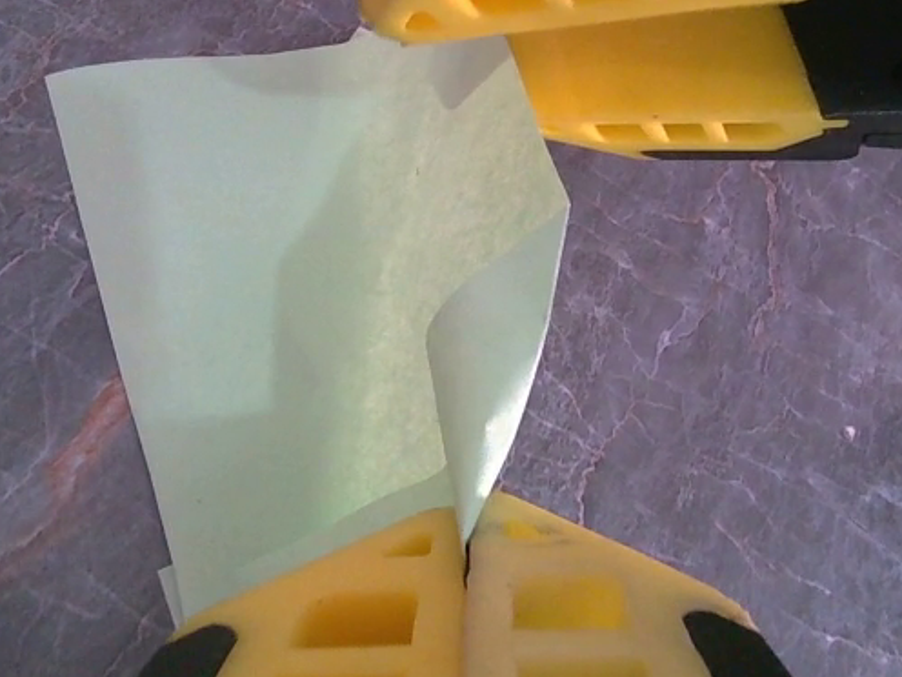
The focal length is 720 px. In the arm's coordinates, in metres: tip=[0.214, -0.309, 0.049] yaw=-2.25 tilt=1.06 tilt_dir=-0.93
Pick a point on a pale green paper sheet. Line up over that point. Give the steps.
Pale green paper sheet: at (317, 344)
Where the gripper would land: (391, 578)
Offset right in the image ~ -0.018 m
Offset up in the image ~ 0.041 m
Image right, in the arm's axes = (cos(yaw), sin(yaw)) = (cos(-2.25), sin(-2.25)) = (-0.628, -0.778)
Image up, in the arm's axes = (-sin(yaw), cos(yaw)) = (0.778, -0.628)
Move = offset right * image right + offset up * image up = -0.018 * (-0.628, -0.778) + 0.041 * (0.778, -0.628) = (0.043, -0.012) m
Goal = tip + move = (0.214, -0.309) + (0.043, -0.012) = (0.257, -0.321) m
Distance to move = sqrt(0.043**2 + (-0.012)**2) = 0.045 m
Lined up to begin with (within 0.02 m)? 0.045 >= 0.02, so no
